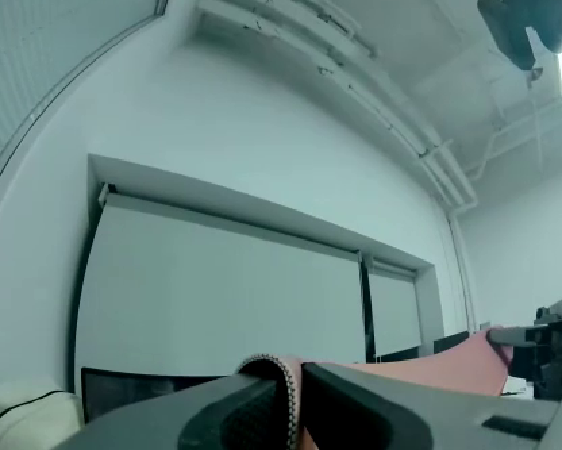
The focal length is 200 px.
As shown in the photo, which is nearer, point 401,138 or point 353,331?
point 353,331

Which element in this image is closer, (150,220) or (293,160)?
(150,220)

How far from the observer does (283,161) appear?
3.149 feet

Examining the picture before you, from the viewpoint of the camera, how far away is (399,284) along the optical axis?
1414mm

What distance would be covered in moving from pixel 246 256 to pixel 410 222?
1.377 meters

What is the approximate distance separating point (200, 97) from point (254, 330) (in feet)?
3.444

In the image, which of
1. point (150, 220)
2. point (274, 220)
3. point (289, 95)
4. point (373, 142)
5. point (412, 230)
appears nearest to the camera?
point (150, 220)

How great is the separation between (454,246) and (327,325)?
2.451m

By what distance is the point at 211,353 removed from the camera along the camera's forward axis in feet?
1.969

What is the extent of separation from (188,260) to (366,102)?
1572mm

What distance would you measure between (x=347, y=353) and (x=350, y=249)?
601 millimetres

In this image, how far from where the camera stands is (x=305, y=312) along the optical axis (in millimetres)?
853

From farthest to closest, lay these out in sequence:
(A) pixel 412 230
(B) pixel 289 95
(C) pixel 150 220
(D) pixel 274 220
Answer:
(A) pixel 412 230, (B) pixel 289 95, (D) pixel 274 220, (C) pixel 150 220

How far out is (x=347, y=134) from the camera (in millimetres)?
1498

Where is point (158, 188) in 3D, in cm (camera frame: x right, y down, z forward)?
(-44.8, -14.6, 70.7)

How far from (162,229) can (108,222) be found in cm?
19.9

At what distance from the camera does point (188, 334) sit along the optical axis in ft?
1.952

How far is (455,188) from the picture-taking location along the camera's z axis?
2073mm

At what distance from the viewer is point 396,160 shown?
193.7 cm

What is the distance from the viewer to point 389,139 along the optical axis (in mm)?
1910

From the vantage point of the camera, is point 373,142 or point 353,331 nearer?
point 353,331

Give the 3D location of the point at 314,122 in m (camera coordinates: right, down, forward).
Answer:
(0.207, -0.680, 1.300)

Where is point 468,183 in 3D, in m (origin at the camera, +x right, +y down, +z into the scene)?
(2.252, -0.617, 1.965)
